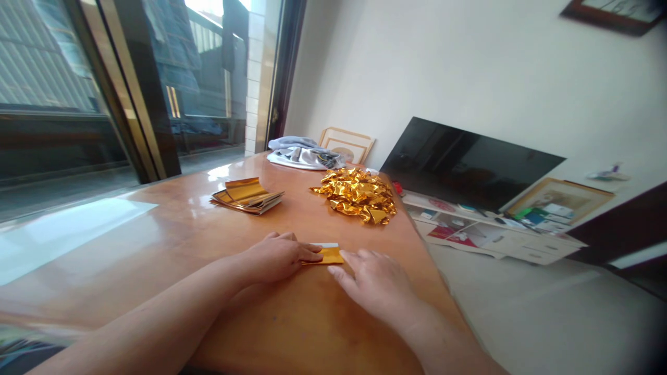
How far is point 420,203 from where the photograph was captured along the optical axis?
4.781 feet

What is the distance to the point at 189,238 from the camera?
33.4 cm

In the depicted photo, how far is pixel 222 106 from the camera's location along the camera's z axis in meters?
3.242

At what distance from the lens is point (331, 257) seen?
14.27 inches

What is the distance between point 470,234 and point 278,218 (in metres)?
2.130

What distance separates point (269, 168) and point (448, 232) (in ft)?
6.723

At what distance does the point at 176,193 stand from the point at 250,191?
0.189 meters

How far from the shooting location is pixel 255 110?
50.65 inches

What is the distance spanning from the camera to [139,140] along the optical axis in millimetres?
604

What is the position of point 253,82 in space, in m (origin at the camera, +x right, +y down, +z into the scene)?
(-0.580, -1.033, 1.184)

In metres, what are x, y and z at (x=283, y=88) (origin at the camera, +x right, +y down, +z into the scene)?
(-0.361, -0.955, 1.157)

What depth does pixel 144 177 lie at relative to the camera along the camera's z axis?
2.294 ft

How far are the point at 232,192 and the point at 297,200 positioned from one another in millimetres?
199

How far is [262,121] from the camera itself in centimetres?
149.8

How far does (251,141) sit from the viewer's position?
144.4cm

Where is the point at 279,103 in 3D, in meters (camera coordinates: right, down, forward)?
(-0.400, -0.859, 1.207)

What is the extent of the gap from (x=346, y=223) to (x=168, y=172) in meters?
0.763

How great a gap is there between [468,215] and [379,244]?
62.91 inches
